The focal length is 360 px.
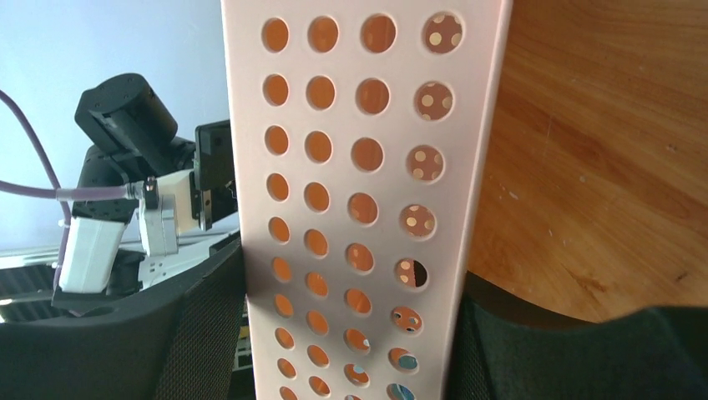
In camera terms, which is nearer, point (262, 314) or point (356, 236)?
point (356, 236)

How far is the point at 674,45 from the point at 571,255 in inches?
4.57

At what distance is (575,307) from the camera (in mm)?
211

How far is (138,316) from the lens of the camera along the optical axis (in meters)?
0.07

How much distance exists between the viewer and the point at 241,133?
0.10m

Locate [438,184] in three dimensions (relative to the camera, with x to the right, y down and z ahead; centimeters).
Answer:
(1.9, -0.3, 7.9)

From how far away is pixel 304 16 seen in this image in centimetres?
8.0

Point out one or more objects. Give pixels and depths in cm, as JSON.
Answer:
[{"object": "holed wall", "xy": [360, 167], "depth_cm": 8.7}]

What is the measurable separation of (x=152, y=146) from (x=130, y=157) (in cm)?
3.0

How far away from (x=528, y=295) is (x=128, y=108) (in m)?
0.37

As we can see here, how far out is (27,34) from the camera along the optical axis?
1.904ft

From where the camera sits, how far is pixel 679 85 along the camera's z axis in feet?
0.51

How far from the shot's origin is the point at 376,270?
9.2 centimetres

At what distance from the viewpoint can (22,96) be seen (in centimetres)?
63.3

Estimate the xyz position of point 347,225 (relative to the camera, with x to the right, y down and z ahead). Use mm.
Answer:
(-1, 7, 92)

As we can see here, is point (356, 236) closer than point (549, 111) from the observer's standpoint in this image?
Yes

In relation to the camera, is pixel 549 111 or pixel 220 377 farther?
pixel 549 111

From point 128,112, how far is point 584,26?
14.09 inches
